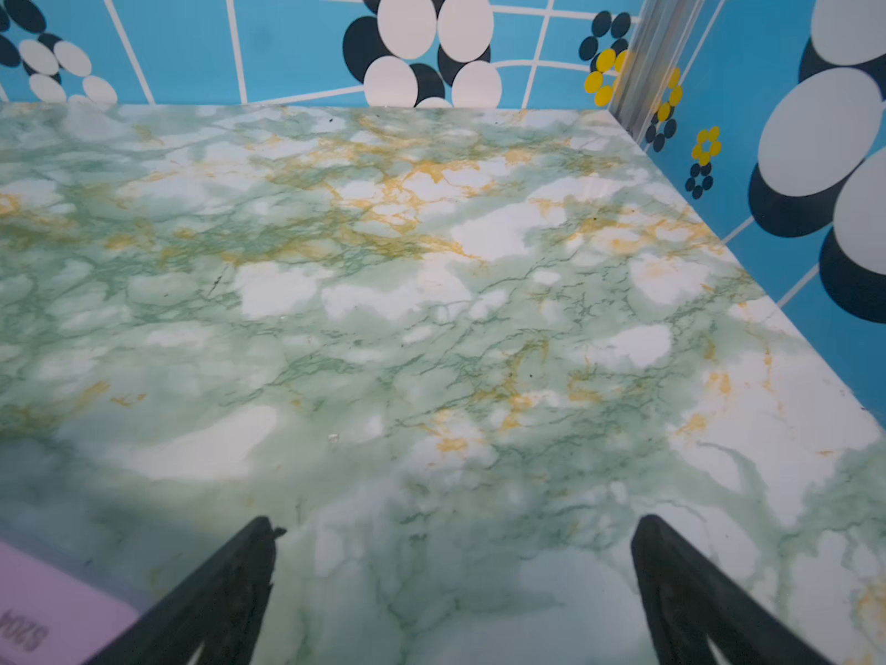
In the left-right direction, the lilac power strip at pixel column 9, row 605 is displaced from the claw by 10.7 cm to the left.
